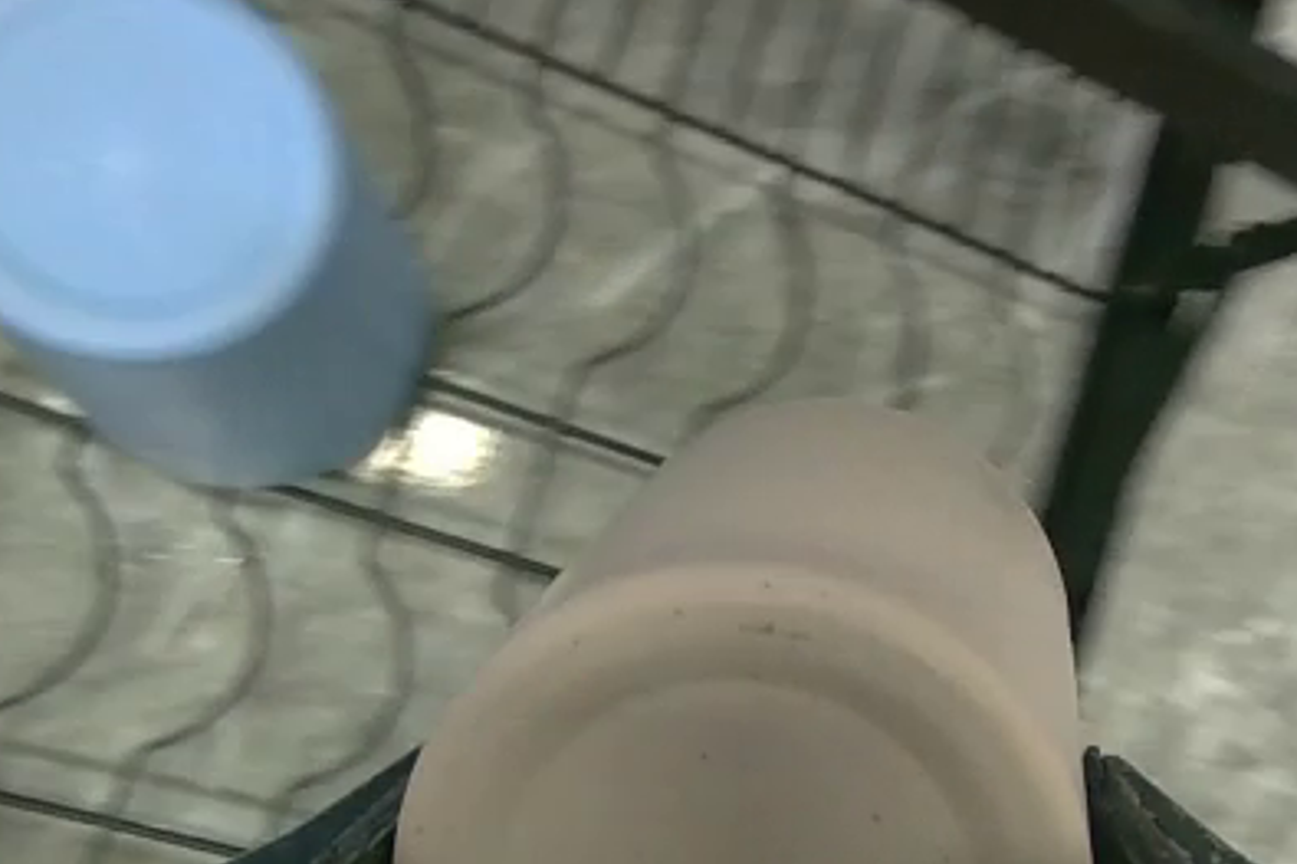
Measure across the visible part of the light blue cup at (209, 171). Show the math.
Real size ≈ 6.0 cm
Opposite edges: (31, 355), (311, 68)
Apparent size = √((311 - 31)² + (355 - 68)²) = 401 px
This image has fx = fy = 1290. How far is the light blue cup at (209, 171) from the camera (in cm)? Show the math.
Depth = focal length · real size / apparent size = 1290 · 6.0 / 401 = 19.3 cm
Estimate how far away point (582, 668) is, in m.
0.104
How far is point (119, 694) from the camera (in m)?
0.326
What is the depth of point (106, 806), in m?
0.326
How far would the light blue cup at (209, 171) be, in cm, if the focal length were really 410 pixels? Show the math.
Depth = focal length · real size / apparent size = 410 · 6.0 / 401 = 6.1 cm
